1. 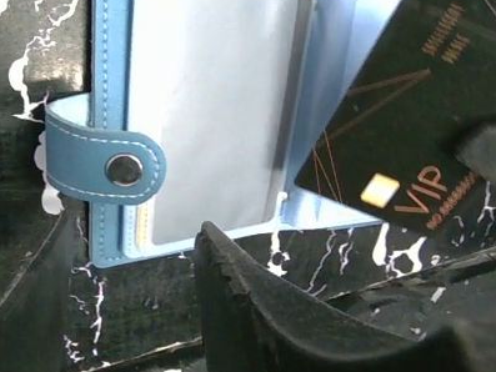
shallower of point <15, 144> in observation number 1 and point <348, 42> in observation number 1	point <15, 144> in observation number 1
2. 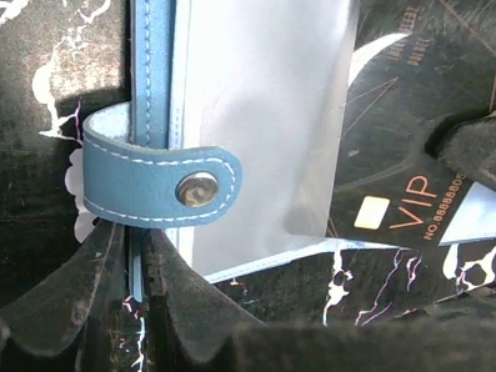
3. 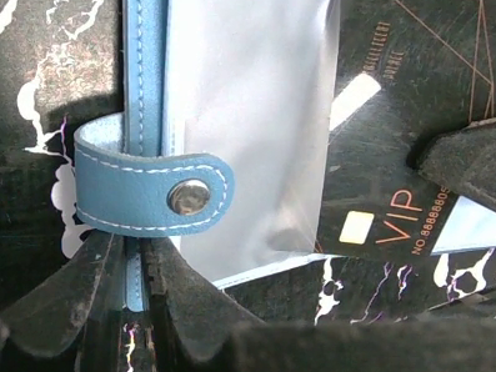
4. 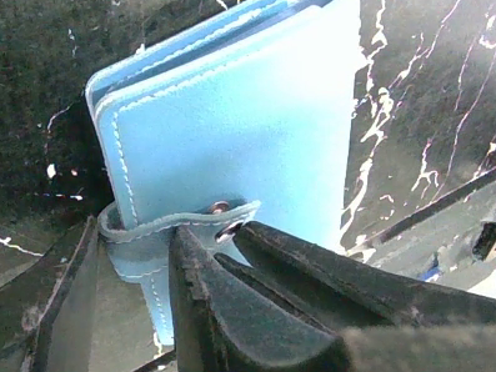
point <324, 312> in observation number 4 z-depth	0.137 m
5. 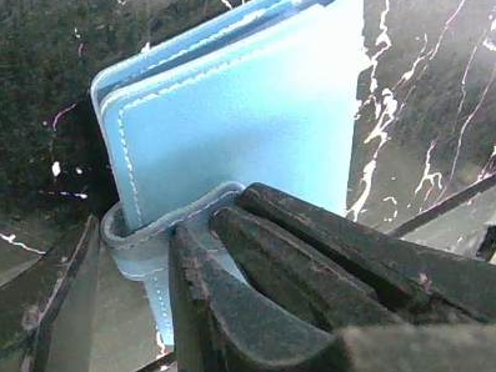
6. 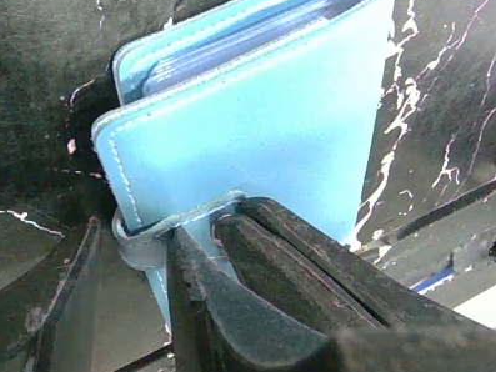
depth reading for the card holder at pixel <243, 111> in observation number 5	0.133 m
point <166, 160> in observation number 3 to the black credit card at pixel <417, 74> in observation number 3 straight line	0.079 m
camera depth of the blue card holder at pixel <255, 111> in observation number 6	0.130 m
